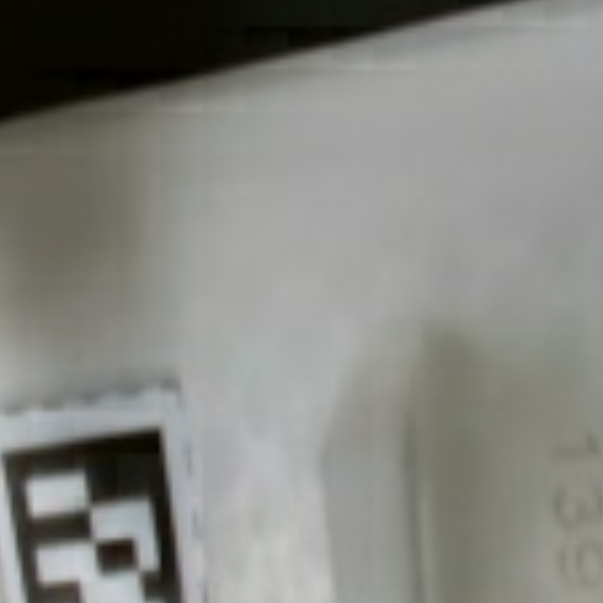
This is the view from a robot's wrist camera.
The estimated distance from the surface at (x=168, y=237) to the surface at (x=253, y=354) is 1.2 cm.
Straight-line distance, the surface at (x=13, y=306) to the surface at (x=40, y=152): 1.1 cm.
In camera coordinates, the surface at (x=104, y=552) has a depth of 10.2 cm.
The surface at (x=13, y=306) lies at roughly 10.0 cm from the camera.
